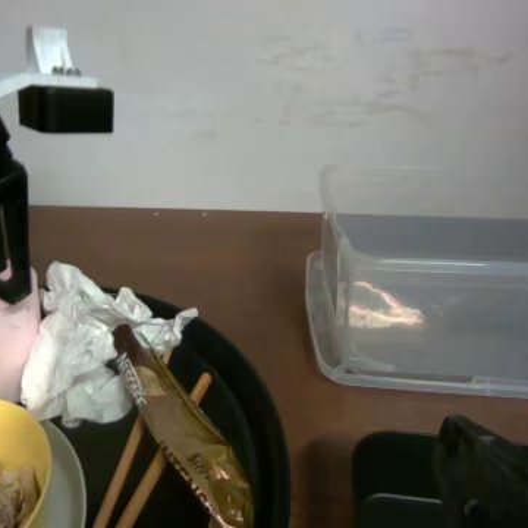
**Question:** With x increasing rightward, is the step dx from the image centre to the bowl at 13,445 positive?
[1] no
[2] yes
**Answer:** 1

**Question:** Would the left arm have the shorter reach to the white napkin at 72,387, if arms stood at the photo's left and right edges?
[1] no
[2] yes
**Answer:** 2

**Question:** Pulling the white napkin at 72,387 to centre it in the picture: is the leading edge its left or right side?
[1] right
[2] left
**Answer:** 1

